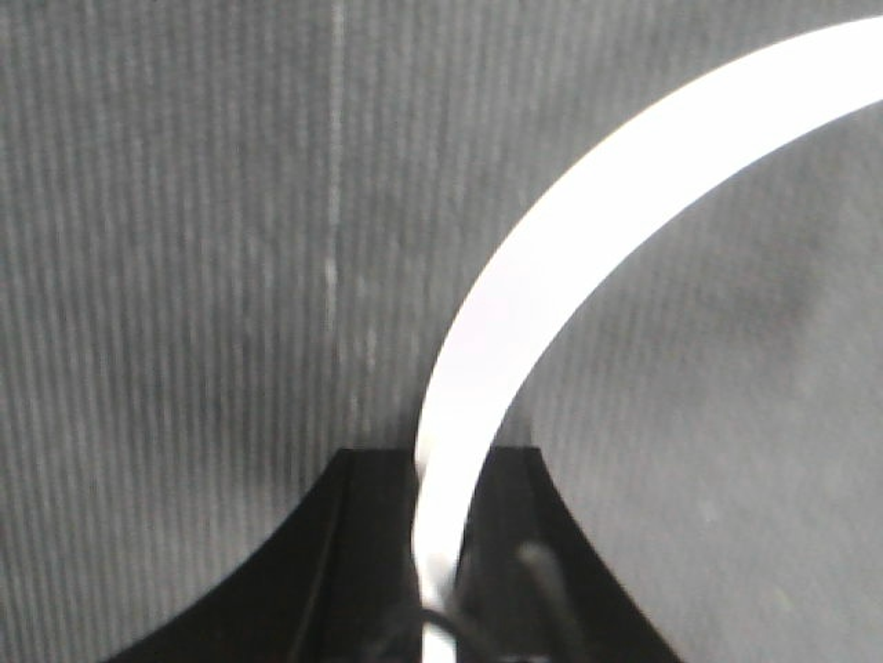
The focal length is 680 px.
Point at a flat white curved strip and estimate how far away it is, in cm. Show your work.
Pixel: (552, 278)
Edge pixels: (419, 487), (811, 32)
Size in the image = sqrt((811 - 419)^2 + (487 - 32)^2) = 601 px
Physical size ≈ 8.2 cm
Distance = focal length * physical size / size in the image = 680 * 8.2 / 601 = 9.3 cm
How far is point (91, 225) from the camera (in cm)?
10.2
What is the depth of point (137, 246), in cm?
10.4
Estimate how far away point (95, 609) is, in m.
0.123
